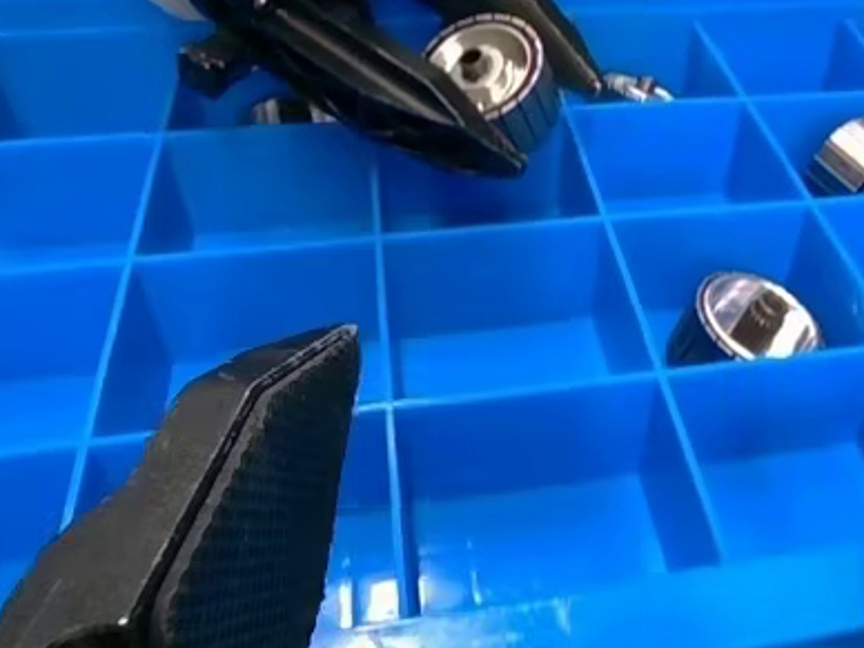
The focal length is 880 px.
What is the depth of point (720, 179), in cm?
27.1
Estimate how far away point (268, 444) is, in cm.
7.5
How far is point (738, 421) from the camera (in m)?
0.193
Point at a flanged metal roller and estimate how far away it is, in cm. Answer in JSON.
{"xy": [491, 52], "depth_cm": 22.0}
